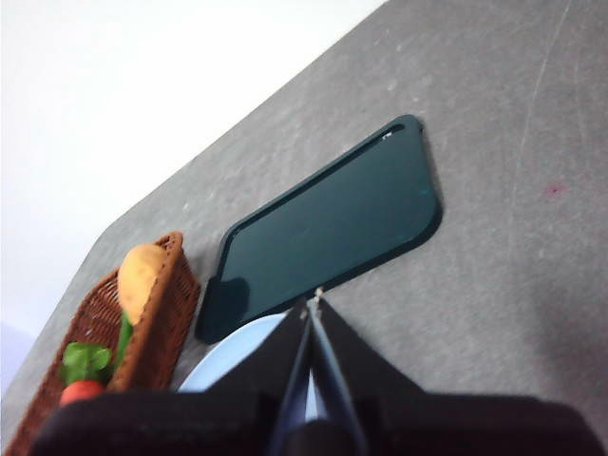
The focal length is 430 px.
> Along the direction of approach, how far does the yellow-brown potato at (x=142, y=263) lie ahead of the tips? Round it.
approximately 29 centimetres
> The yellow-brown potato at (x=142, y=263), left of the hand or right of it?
left
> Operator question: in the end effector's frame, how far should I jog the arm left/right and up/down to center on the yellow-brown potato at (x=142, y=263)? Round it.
left: 17 centimetres and down: 12 centimetres
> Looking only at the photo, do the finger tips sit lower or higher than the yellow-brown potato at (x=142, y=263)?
lower
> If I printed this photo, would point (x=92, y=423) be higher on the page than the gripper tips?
no
